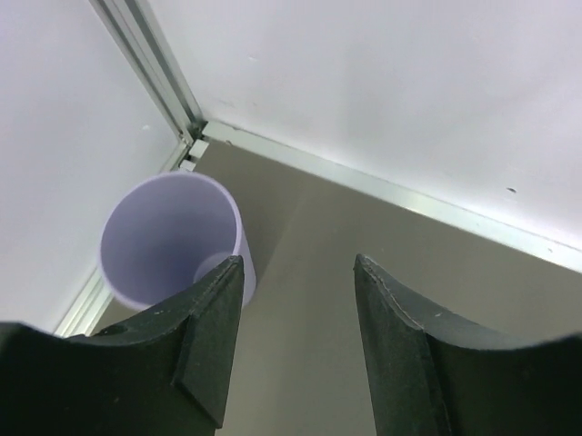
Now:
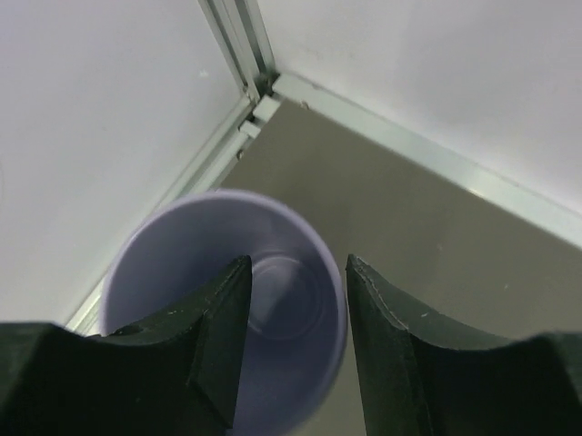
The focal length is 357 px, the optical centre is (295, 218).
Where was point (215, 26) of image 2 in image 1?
[152, 92]
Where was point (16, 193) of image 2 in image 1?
[4, 230]
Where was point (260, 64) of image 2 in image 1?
[190, 116]
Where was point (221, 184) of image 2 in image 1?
[169, 210]
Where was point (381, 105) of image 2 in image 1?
[284, 136]
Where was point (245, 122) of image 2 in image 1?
[184, 160]
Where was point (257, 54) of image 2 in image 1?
[187, 109]
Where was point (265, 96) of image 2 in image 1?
[197, 140]
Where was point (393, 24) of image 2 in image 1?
[276, 81]
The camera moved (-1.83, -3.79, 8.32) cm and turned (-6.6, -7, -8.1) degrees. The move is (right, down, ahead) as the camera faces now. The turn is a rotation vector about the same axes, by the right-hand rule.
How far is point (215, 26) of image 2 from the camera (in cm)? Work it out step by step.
In image 1: (152, 92)
Lens distortion: small
Without the rotation = (152, 92) rotated by (6.6, 7, 8.1) degrees = (216, 33)
Parallax in y = 33 - 26 = 7 px, too small to triangulate
Estimated depth ≈ 26.9 cm
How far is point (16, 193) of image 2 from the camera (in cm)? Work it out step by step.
In image 1: (4, 230)
Lens distortion: small
Without the rotation = (4, 230) rotated by (6.6, 7, 8.1) degrees = (72, 154)
Parallax in x = 72 - 16 = 56 px
Pixels from centre = 72 - 295 = -223 px
Depth = (focal length · move right - pixels from centre · move ahead) / parallax = (357 · (-1.83) - (-223) · 8.32) / 56 = (-653.31 - (-1855.36)) / 56 = 1202.05 / 56 = 21.5 cm
